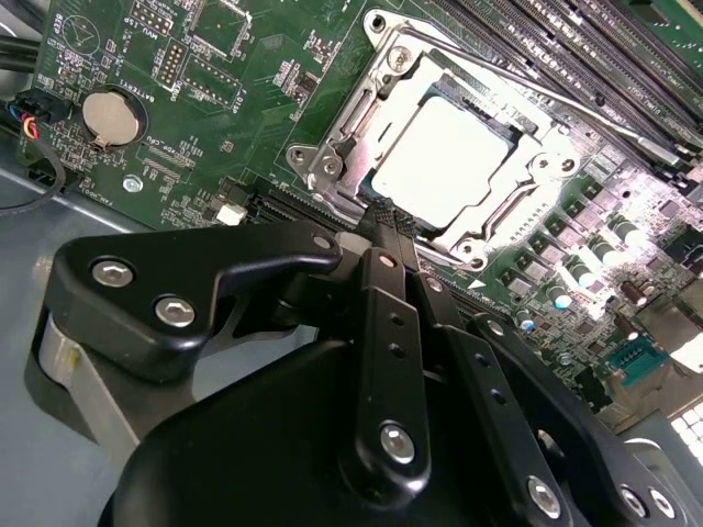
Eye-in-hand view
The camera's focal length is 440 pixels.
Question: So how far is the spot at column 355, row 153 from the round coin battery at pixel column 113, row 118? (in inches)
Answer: They're about 3.5 inches apart.

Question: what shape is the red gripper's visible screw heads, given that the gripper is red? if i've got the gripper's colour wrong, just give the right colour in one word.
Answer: black

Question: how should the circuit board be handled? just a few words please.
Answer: gently, without scraping its components

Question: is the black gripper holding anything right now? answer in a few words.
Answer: nothing that can be seen

